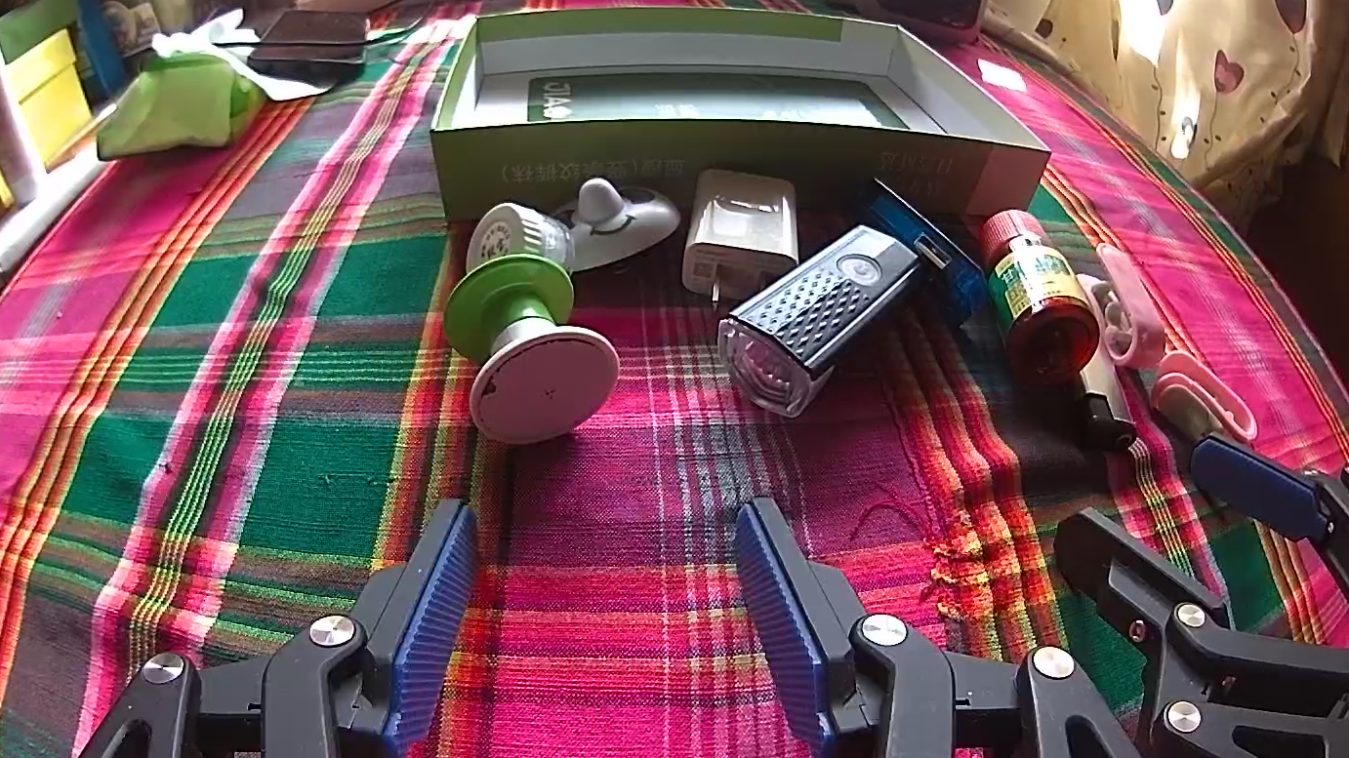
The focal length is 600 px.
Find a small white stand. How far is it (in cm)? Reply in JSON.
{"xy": [617, 215], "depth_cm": 16.8}
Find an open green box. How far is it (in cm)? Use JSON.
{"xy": [701, 157], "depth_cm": 18.8}
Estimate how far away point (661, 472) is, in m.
0.136
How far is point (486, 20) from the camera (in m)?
0.275
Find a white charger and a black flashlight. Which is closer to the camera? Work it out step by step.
White charger: pixel (741, 234), depth ≈ 16.6 cm
Black flashlight: pixel (822, 307), depth ≈ 14.1 cm
Depths: 14.1 < 16.6
Closer: black flashlight
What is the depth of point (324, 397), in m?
0.151
